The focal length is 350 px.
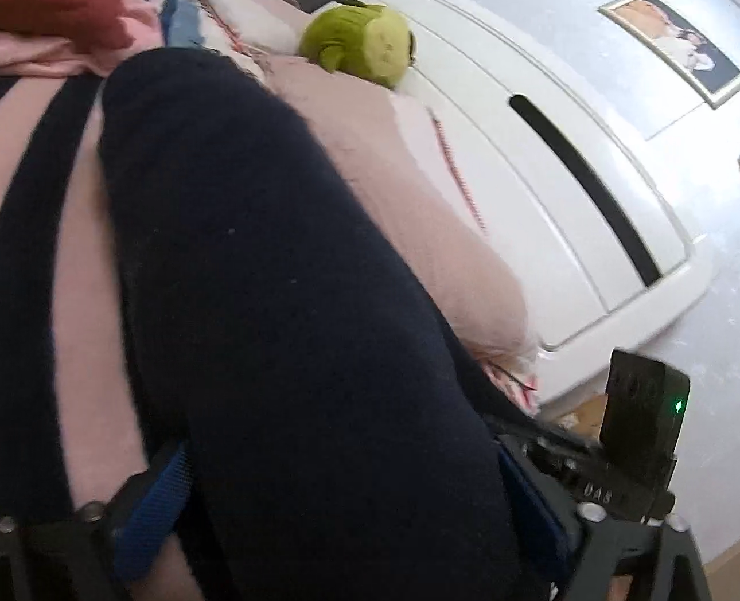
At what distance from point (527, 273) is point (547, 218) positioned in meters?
0.128

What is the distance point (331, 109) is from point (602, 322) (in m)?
0.612

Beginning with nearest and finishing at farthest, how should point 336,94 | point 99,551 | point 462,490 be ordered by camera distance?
point 99,551
point 462,490
point 336,94

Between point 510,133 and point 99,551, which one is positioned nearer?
point 99,551

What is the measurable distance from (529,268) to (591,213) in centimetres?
19.3

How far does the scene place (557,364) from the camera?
0.605m

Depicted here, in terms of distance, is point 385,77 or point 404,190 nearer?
point 404,190

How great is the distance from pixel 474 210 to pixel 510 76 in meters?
0.414

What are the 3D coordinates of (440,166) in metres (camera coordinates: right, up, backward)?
(0.149, 0.281, -0.689)

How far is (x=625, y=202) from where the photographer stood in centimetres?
58.3

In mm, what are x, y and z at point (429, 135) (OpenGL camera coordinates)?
(137, 372, -720)

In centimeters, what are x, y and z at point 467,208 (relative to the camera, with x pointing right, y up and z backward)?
(20.1, 19.1, -68.6)

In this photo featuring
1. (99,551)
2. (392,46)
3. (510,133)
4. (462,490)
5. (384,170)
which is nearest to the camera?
(99,551)

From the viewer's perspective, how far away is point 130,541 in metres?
0.053

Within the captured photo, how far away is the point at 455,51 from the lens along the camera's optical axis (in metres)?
0.779

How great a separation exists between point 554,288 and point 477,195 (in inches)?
9.85

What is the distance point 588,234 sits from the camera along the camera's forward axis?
0.611m

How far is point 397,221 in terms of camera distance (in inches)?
12.58

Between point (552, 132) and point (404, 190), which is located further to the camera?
point (552, 132)

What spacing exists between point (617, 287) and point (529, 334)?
0.314 meters

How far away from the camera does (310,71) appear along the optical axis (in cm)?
52.7

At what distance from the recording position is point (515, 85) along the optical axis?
2.311 ft

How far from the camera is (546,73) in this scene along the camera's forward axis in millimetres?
676
